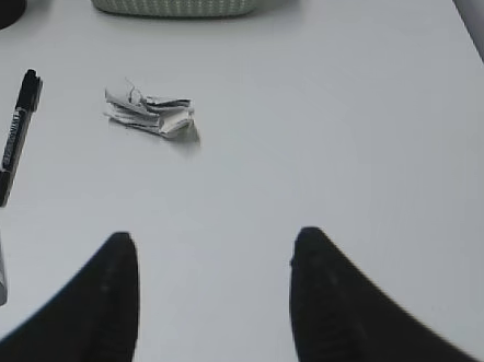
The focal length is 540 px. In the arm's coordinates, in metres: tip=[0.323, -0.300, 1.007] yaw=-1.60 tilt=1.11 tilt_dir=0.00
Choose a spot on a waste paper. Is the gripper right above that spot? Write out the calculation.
Waste paper: pixel (149, 112)
Spot straight below the gripper: below the image
Offset right in the image ≈ -0.057 m
Offset up in the image ≈ 0.230 m
Image right, in the arm's axes = (cos(yaw), sin(yaw)) = (cos(-1.60), sin(-1.60)) = (-0.029, -1.000)
Image up, in the arm's axes = (-sin(yaw), cos(yaw)) = (1.000, -0.029)
Move = offset right · image right + offset up · image up = -0.057 · (-0.029, -1.000) + 0.230 · (1.000, -0.029) = (0.232, 0.050) m
Target = tip + move = (0.323, -0.300) + (0.232, 0.050) = (0.555, -0.250) m
Distance to move = √(0.232² + 0.050²) = 0.237 m
Lined up (within 0.02 m)? 0.237 ≥ 0.02, so no
